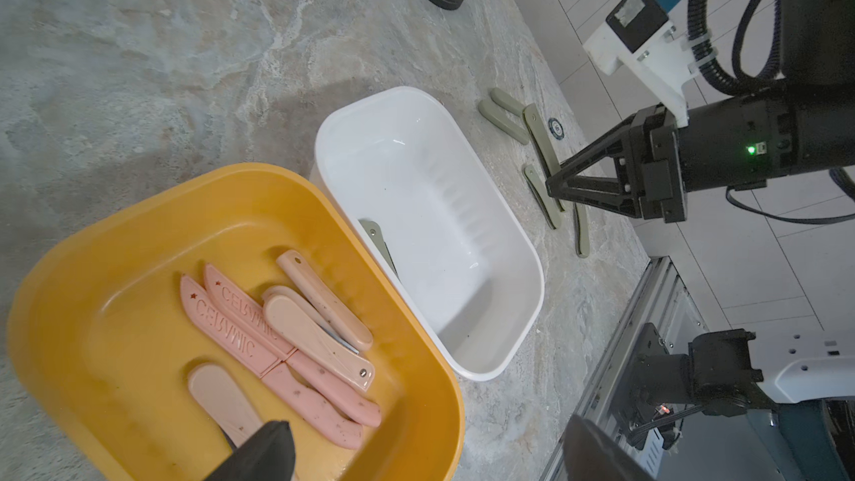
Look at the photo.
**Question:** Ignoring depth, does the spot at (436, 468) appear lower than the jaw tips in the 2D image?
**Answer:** Yes

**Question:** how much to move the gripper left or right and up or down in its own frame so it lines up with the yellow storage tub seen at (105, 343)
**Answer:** Left 19.2cm / down 5.3cm

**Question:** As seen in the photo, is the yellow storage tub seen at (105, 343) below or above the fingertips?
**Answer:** Above

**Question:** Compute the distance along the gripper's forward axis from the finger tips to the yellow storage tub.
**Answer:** 8.6cm

